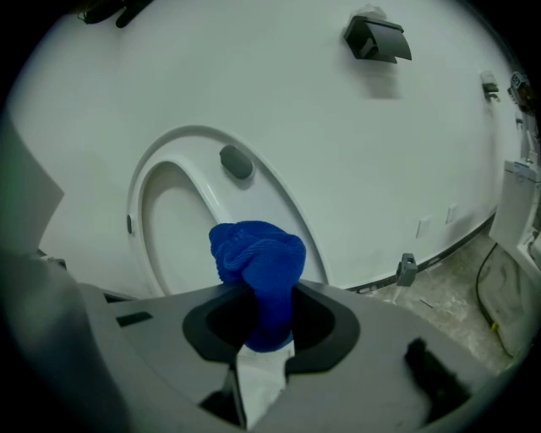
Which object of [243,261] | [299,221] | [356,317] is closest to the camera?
[356,317]

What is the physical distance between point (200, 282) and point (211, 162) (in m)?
0.174

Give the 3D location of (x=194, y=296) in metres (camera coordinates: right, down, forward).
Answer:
(-0.045, 0.048, 0.061)

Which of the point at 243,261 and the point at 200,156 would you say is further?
the point at 200,156

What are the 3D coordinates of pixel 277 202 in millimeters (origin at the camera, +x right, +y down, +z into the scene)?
(5, -11, 110)

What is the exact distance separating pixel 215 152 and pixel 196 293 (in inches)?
4.78

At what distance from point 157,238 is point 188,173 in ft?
0.471

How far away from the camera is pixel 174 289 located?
194 mm

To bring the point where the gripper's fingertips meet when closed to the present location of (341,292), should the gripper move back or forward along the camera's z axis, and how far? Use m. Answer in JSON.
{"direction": "back", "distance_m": 0.036}

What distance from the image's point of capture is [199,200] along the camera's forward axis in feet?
0.457

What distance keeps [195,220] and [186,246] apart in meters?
0.050

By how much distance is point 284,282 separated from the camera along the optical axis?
0.084 meters

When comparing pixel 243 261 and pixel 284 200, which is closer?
pixel 243 261

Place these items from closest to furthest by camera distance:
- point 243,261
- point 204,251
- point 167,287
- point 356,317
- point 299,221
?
point 356,317
point 243,261
point 299,221
point 204,251
point 167,287

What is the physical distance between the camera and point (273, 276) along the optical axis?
3.25 inches

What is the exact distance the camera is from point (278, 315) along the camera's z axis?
8.5cm

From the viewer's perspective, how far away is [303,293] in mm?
76

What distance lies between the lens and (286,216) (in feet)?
0.364

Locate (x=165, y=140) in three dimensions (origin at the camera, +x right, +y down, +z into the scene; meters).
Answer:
(-0.135, -0.094, 0.120)

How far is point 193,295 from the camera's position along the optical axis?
61mm

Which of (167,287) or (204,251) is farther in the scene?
(167,287)

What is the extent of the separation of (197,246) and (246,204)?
0.102 m

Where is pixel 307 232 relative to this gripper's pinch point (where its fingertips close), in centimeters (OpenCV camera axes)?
(3.8, -3.7, 0.4)

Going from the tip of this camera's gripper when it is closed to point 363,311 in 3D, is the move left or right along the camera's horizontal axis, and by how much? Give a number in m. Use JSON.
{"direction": "right", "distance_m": 0.053}

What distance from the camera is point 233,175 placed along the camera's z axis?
0.115 meters

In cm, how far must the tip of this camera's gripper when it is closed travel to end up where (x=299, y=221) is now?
5.7

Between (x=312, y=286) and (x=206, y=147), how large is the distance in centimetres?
16.0
